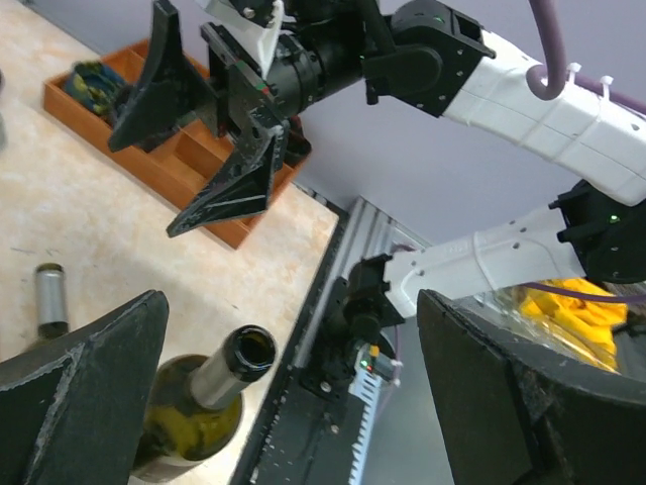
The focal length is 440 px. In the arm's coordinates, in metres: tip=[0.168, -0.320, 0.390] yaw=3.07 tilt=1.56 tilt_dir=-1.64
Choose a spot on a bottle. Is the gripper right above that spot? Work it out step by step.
Bottle: pixel (195, 408)
Spot straight below the gripper: (168, 440)
Offset right in the image: about 0.010 m
Offset up in the image: about 0.016 m
Image right, in the arm's axes = (cos(yaw), sin(yaw)) = (cos(3.07), sin(3.07)) = (-0.997, 0.072)
Image up, in the arm's axes = (-sin(yaw), cos(yaw)) = (-0.072, -0.997)
Move = offset right * image right + offset up * image up = 0.010 * (-0.997, 0.072) + 0.016 * (-0.072, -0.997) = (-0.011, -0.015) m
New position = tip + move = (0.168, -0.320) + (-0.011, -0.015) = (0.157, -0.335) m
Distance to move = sqrt((-0.011)^2 + (-0.015)^2) = 0.019 m
Lined up (within 0.02 m)? 0.019 < 0.02, so yes
